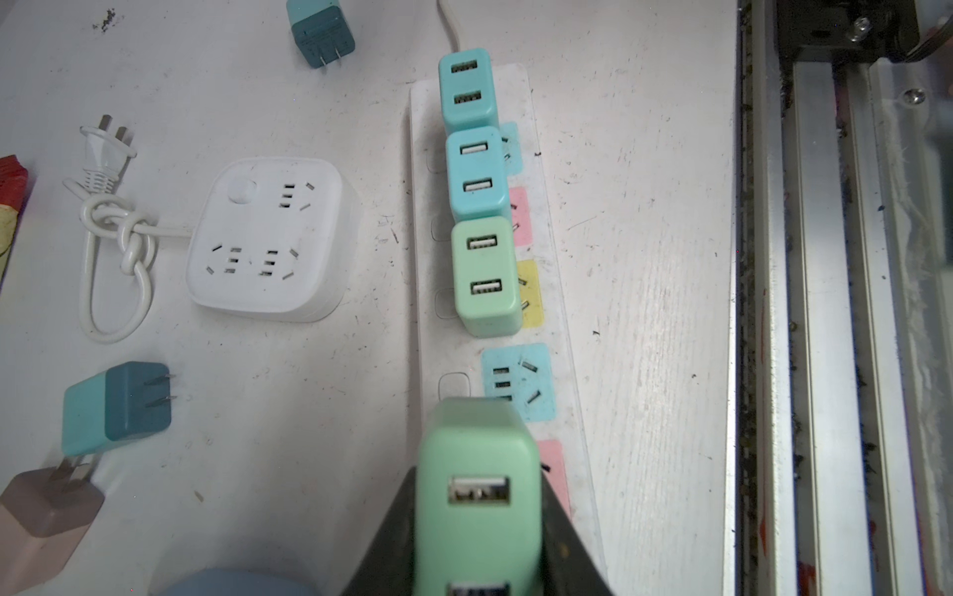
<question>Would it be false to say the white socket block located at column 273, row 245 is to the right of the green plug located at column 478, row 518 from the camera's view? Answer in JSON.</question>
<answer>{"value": "yes"}</answer>
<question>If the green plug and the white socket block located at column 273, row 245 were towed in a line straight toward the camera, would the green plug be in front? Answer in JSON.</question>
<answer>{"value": "yes"}</answer>
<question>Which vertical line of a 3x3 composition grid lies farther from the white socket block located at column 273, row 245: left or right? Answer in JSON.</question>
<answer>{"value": "right"}</answer>
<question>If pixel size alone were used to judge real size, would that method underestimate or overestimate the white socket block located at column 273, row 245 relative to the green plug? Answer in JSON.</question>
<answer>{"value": "underestimate"}</answer>
